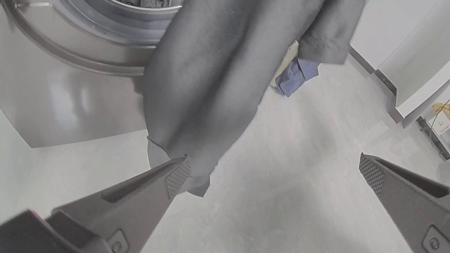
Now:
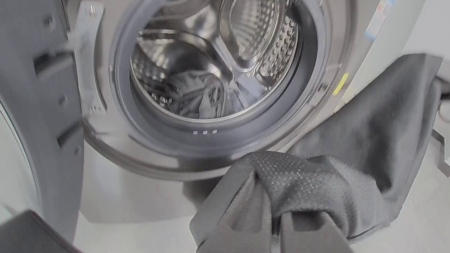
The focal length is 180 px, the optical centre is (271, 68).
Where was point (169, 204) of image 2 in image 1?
[108, 113]
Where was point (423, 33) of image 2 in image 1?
out of view
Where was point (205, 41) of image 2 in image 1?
out of view
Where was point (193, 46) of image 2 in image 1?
out of view
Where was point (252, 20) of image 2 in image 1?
out of view
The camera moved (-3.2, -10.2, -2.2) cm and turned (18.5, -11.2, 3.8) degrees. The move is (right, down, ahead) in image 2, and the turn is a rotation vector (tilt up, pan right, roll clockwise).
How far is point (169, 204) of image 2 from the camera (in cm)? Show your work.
Match in image 1: (108, 113)
Lens distortion: too large to triangulate
Estimated depth ≈ 30.8 cm
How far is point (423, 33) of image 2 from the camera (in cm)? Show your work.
Match in image 1: out of view, so can't triangulate
Estimated depth ≈ 184.4 cm
